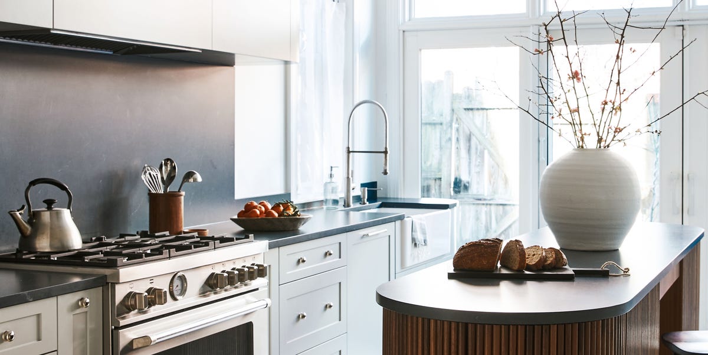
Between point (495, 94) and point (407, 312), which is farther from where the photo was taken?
point (495, 94)

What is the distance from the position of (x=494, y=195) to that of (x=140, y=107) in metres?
2.95

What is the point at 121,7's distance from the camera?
7.91 feet

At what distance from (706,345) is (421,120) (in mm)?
3171

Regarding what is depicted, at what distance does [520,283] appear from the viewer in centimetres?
199

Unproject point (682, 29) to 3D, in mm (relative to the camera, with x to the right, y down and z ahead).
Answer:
(2172, -980, 4816)

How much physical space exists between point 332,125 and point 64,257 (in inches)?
102

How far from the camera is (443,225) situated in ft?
15.3

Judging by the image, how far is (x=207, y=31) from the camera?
281 centimetres

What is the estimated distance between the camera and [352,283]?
139 inches

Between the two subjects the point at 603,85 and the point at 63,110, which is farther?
the point at 603,85

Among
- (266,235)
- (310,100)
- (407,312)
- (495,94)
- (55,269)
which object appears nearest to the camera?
(407,312)

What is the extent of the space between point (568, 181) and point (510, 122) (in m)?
2.68

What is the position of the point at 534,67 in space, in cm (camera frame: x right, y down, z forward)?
(126, -77, 508)

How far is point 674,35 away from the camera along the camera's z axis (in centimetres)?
482

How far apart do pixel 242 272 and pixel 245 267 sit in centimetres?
6

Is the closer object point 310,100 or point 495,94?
point 310,100

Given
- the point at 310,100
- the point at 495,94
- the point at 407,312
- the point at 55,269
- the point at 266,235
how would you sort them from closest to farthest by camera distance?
1. the point at 407,312
2. the point at 55,269
3. the point at 266,235
4. the point at 310,100
5. the point at 495,94

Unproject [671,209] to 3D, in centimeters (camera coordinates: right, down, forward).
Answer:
(213, 22, 488)

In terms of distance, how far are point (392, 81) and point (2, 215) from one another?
341cm

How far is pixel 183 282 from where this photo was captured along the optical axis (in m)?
2.32

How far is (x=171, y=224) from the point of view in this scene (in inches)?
113

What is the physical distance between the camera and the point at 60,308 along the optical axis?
1.89m
